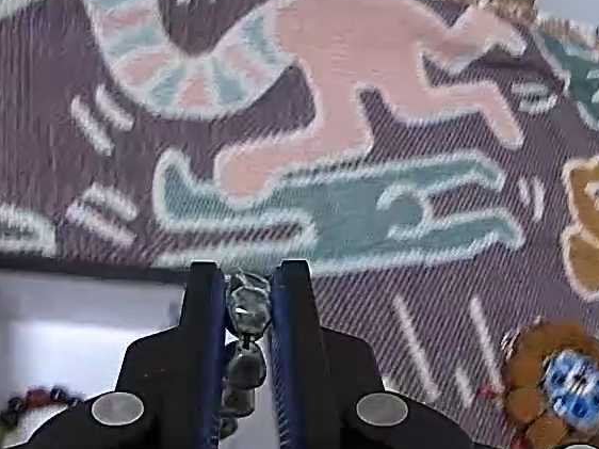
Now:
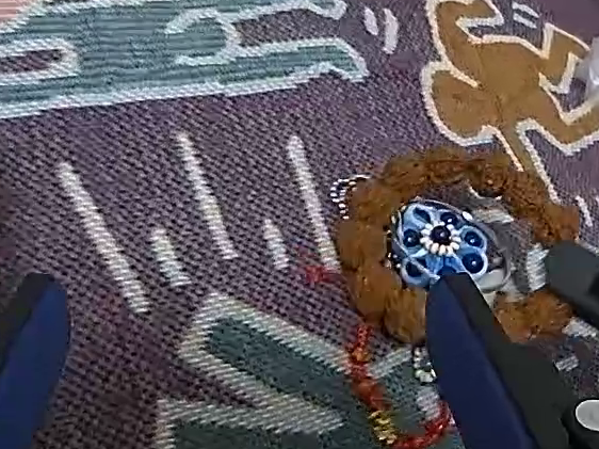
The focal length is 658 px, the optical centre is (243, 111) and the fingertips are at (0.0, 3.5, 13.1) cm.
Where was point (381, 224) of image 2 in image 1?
[536, 369]
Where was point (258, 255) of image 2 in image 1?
[452, 395]
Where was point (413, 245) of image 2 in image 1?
[557, 385]
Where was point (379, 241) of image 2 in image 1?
[535, 382]
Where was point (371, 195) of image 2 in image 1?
[529, 346]
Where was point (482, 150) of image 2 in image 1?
out of view
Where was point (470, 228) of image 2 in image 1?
out of view
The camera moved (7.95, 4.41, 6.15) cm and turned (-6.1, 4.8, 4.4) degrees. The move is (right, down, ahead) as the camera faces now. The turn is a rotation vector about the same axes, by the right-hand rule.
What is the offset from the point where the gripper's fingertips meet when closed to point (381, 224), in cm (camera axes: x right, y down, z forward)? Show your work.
Match in image 1: (536, 369)
Lens distortion: too large to triangulate
Estimated depth ≈ 24.8 cm
Right of the camera ≈ 5.3 cm
Down from the camera ≈ 4.4 cm
From the fingertips = (right, down, depth) − fingertips = (5.3, 4.4, 24.8) − (0.0, 3.5, 13.1) = (5.3, 0.9, 11.7) cm
Between the fingers? no
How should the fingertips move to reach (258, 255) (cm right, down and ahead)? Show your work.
Match in image 1: (452, 395)
Lens distortion: too large to triangulate
Estimated depth ≈ 24.0 cm
Right of the camera = (x − centre x) × depth / focal length = (258 − 243) × 24.0 / 658 = 0.5 cm
Down from the camera = (y − centre y) × depth / focal length = (255 − 111) × 24.0 / 658 = 5.3 cm
From the fingertips = (right, down, depth) − fingertips = (0.5, 5.3, 24.0) − (0.0, 3.5, 13.1) = (0.5, 1.8, 10.9) cm
Between the fingers? no
